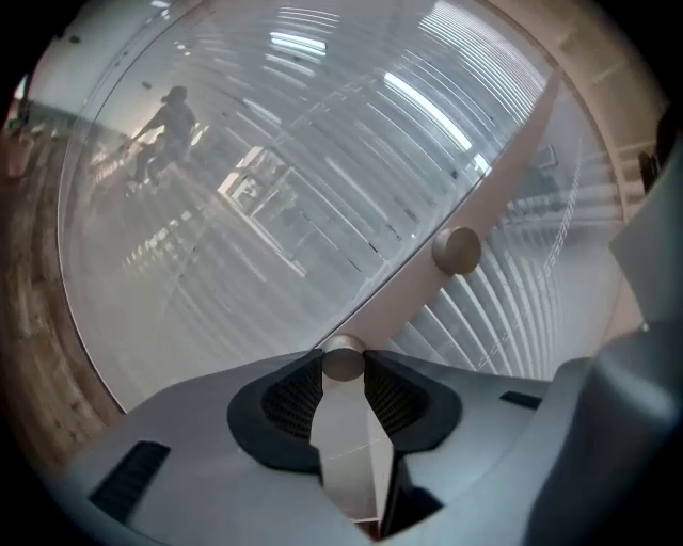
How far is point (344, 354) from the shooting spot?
0.097 metres
